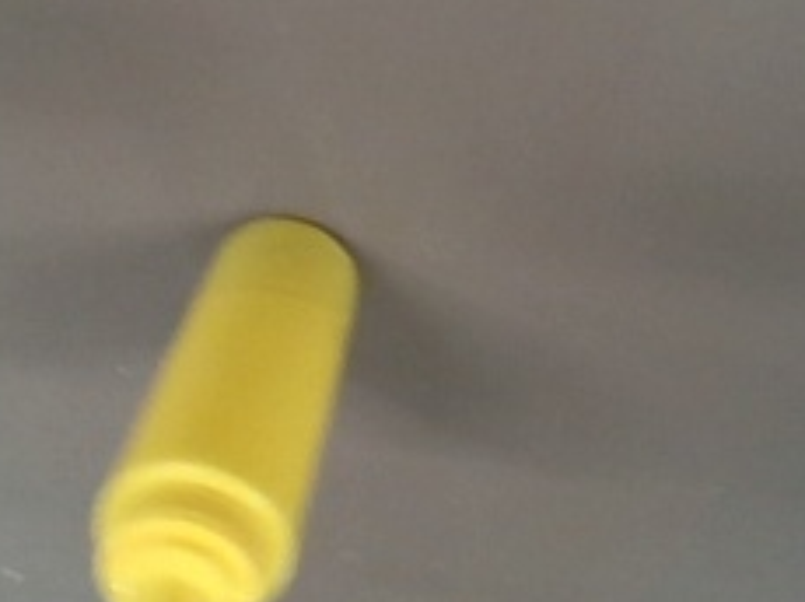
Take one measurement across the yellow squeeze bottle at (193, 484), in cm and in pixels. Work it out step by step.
Real size ≈ 4.9 cm
Opposite edges: (117, 459), (306, 523)
Size in pixels = √((306 − 117)² + (523 − 459)²) = 200 px
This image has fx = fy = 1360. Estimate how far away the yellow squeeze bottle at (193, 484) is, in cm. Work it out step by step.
Distance = focal length × real size ÷ size in pixels = 1360 × 4.9 ÷ 200 = 33.3 cm
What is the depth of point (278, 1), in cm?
40.2
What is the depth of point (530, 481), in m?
0.465
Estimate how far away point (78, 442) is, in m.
0.490
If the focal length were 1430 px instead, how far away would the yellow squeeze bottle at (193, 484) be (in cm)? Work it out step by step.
Distance = focal length × real size ÷ size in pixels = 1430 × 4.9 ÷ 200 = 35.0 cm
